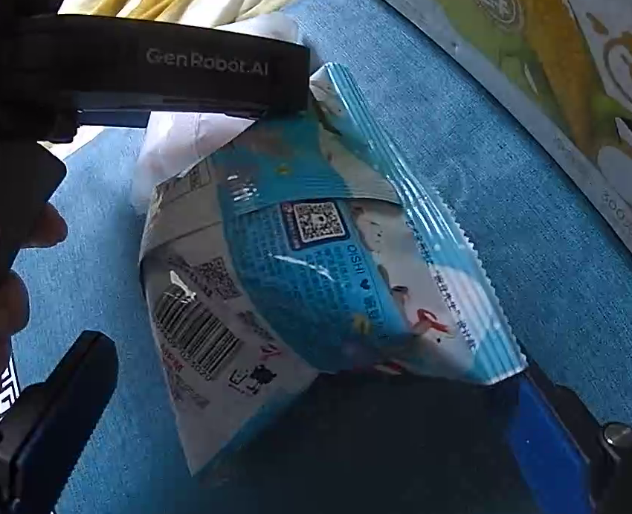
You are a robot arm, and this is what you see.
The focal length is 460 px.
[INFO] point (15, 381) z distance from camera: 21 centimeters
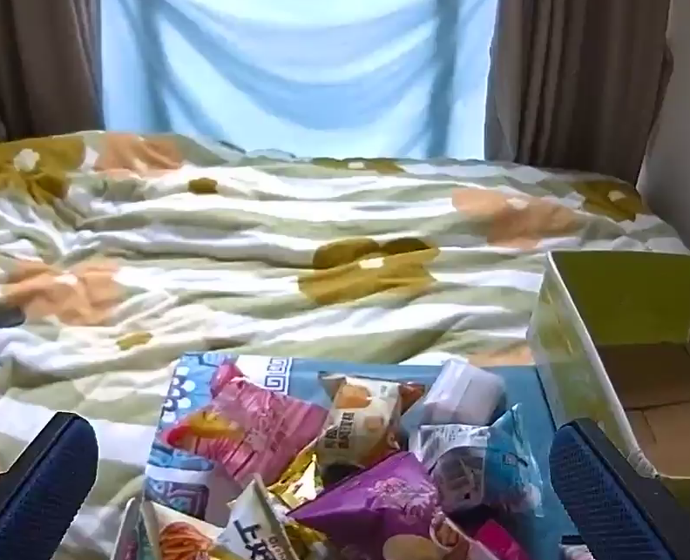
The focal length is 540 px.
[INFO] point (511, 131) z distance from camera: 149 centimeters
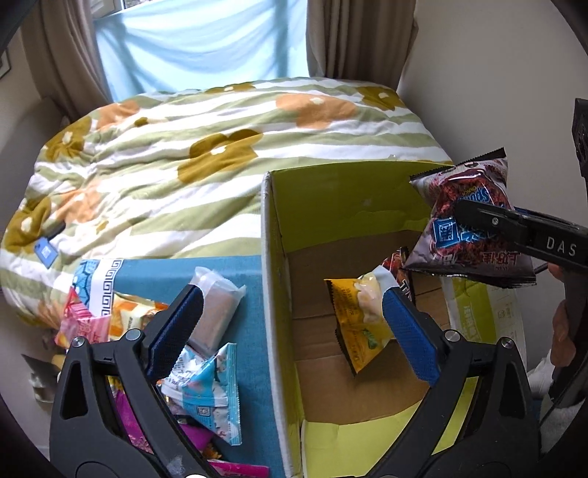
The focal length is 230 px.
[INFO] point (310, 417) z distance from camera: 19 centimeters
